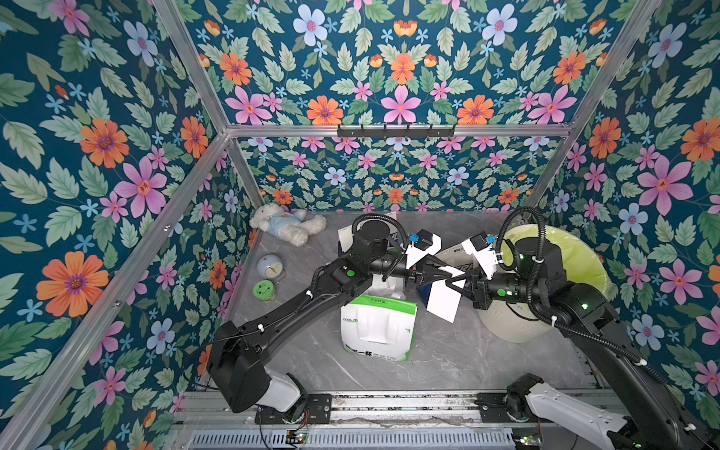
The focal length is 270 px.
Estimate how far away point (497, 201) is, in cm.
122.3
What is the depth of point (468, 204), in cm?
123.8
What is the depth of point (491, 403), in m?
0.74
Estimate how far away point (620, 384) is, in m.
0.41
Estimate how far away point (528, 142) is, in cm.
100.4
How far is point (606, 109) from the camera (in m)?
0.83
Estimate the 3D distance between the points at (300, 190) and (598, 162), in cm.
107.2
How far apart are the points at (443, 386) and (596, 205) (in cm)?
73.9
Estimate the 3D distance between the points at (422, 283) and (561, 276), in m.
0.26
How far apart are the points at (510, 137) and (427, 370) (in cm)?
84.5
